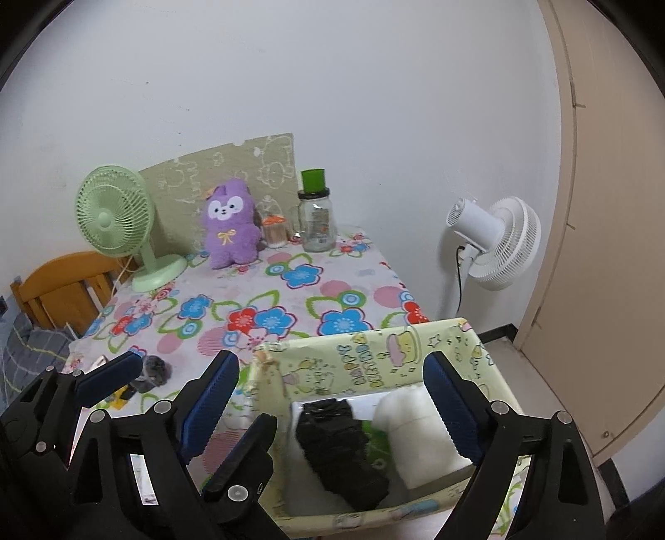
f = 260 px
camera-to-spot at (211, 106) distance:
48.1 centimeters
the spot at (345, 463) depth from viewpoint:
15.5 centimeters
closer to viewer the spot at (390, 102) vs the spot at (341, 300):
the spot at (341, 300)
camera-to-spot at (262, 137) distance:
55.5 centimeters
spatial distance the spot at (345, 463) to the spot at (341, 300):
28.8 centimeters
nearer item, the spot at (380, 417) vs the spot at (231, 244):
the spot at (380, 417)
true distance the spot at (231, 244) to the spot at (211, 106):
37.1 centimeters
